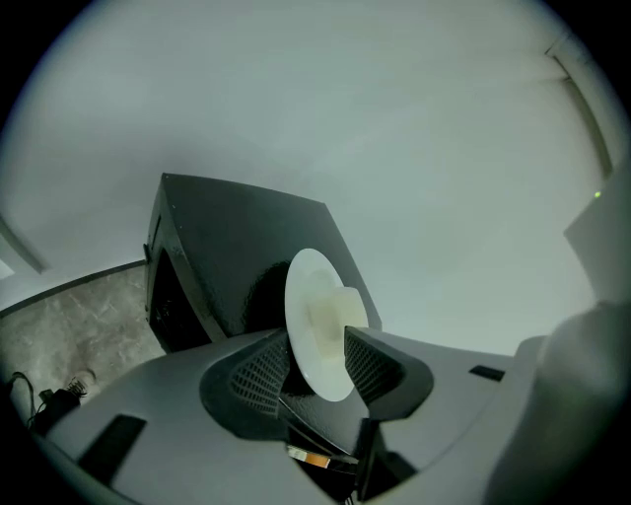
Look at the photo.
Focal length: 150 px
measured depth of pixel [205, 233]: 9.1 centimetres
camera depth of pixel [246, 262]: 10.7 centimetres
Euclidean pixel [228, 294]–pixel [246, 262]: 2.8 centimetres
